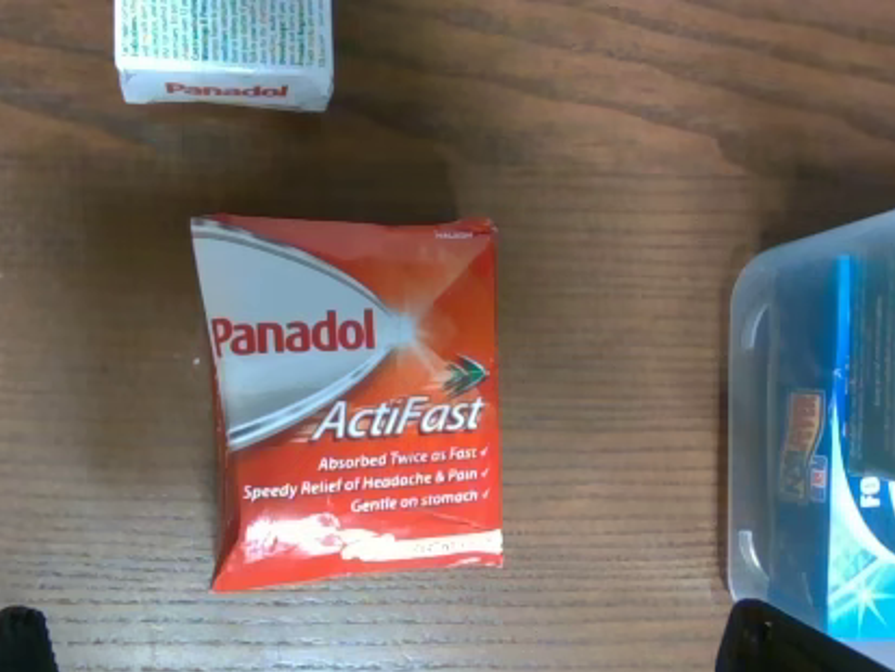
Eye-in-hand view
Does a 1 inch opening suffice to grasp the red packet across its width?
No.

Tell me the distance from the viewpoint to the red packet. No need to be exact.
I'd say 6 inches.

